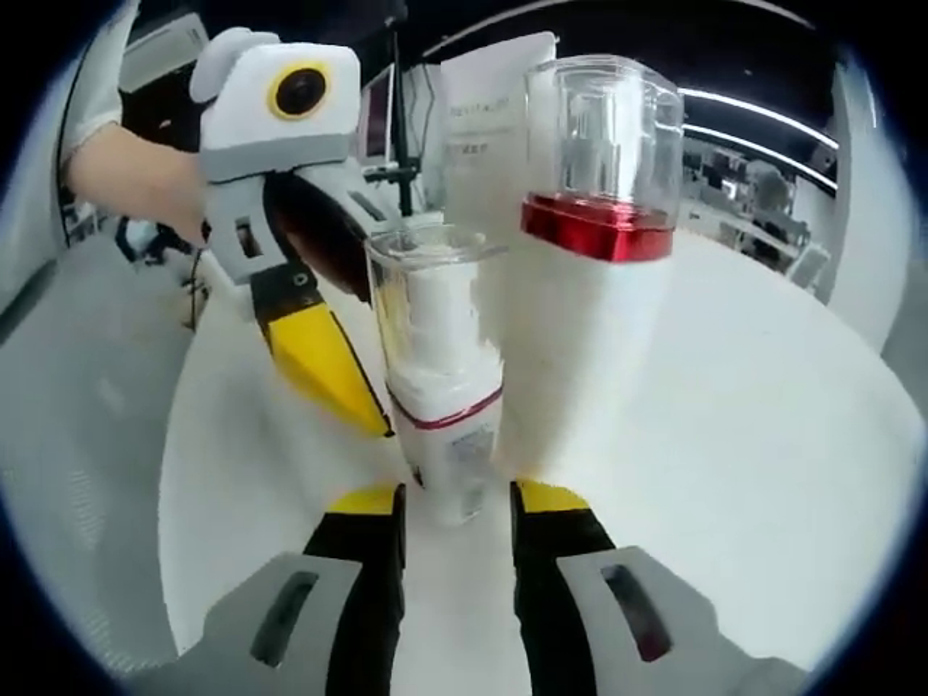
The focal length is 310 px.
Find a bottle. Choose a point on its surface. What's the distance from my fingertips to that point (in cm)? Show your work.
Where the fingertips would meet: at (484, 475), depth ≈ 12.8 cm
Bottle: at (429, 274), depth ≈ 6.0 cm
Ahead = object depth - fingertip depth = 6.0 - 12.8 = -6.8 cm
Right of the fingertips ≈ -1.7 cm
Down from the fingertips ≈ -7.0 cm
Straight-line distance = sqrt(ahead^2 + right^2 + down^2) = sqrt((-6.8)^2 + (-1.7)^2 + (-7.0)^2) = 9.9 cm
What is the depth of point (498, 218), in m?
0.100
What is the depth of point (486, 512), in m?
0.132
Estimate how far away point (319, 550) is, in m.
0.060
